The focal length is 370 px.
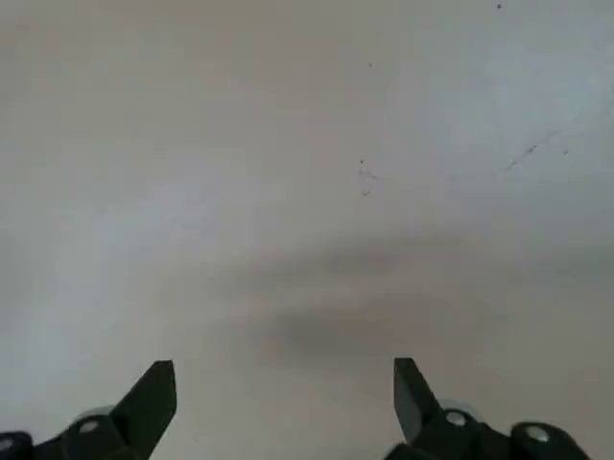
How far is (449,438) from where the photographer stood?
88 mm

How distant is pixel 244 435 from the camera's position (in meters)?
0.40

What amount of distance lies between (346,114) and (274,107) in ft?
0.23

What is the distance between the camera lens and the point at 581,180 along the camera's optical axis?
0.913 ft

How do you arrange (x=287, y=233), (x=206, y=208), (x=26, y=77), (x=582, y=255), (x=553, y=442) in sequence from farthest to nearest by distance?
(x=26, y=77) → (x=206, y=208) → (x=287, y=233) → (x=582, y=255) → (x=553, y=442)

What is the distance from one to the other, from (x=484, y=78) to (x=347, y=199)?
14.5 cm

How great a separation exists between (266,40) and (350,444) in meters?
0.39

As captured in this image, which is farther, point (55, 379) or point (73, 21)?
point (55, 379)

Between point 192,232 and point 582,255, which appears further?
point 192,232

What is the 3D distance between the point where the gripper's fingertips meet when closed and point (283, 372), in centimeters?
23.7

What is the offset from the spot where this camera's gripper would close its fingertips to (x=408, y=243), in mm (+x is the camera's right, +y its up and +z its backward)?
(95, 44, -168)

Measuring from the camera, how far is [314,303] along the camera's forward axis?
0.36 metres

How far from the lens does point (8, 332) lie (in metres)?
0.49

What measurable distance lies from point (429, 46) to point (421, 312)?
0.734 ft

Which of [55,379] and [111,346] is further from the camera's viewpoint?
[55,379]

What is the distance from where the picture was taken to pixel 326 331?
0.36 m

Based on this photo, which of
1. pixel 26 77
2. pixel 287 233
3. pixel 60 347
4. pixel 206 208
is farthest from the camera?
pixel 60 347

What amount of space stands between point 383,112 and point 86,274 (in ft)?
1.26

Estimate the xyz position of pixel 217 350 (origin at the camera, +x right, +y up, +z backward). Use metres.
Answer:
(-0.097, -0.127, -0.397)

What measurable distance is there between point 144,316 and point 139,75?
26.4 cm

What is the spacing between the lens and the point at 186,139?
37.7 cm

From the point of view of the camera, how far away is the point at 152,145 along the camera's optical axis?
39.0 centimetres

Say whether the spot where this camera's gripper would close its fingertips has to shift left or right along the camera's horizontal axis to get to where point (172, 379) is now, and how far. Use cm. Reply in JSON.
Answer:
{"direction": "left", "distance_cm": 4.3}

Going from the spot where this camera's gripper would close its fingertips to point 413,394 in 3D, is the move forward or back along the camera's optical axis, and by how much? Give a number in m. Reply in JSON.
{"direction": "back", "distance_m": 0.045}

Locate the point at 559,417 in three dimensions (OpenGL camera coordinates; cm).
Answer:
(20.6, -15.3, -30.2)

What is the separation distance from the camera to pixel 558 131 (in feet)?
0.92

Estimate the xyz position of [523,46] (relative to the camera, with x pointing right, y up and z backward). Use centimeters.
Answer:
(16.3, 14.1, -27.9)
